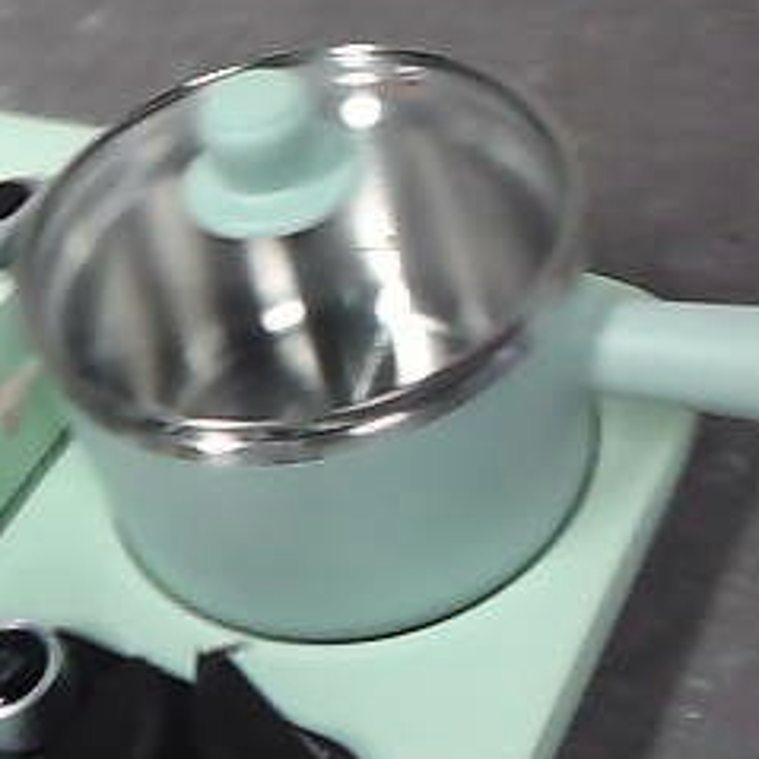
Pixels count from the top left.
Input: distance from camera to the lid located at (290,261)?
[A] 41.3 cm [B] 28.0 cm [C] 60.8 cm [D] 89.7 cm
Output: A
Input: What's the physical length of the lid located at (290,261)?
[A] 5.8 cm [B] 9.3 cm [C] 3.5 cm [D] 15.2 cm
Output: D
